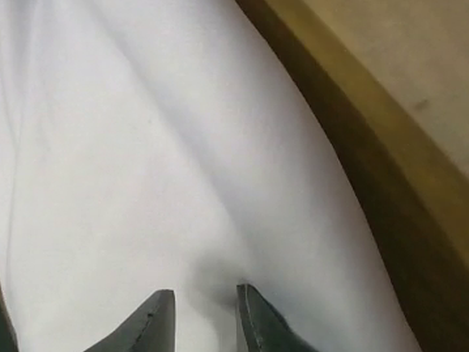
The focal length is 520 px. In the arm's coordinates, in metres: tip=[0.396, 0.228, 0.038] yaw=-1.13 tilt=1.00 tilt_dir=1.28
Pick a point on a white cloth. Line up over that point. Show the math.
White cloth: at (152, 155)
Spot straight below the gripper: (221, 292)
Error right in the image ~ -0.030 m
Error up in the image ~ 0.038 m
Image right, in the arm's axes = (cos(yaw), sin(yaw)) = (cos(-1.13), sin(-1.13)) = (0.427, -0.904)
Image up, in the arm's axes = (-sin(yaw), cos(yaw)) = (0.904, 0.427)
Move = error right * image right + error up * image up = -0.030 * (0.427, -0.904) + 0.038 * (0.904, 0.427) = (0.022, 0.043) m
Target = tip + move = (0.396, 0.228) + (0.022, 0.043) = (0.418, 0.271) m
Length of the move = sqrt(0.022**2 + 0.043**2) = 0.048 m
Lined up already (within 0.02 m)? 0.048 >= 0.02, so no
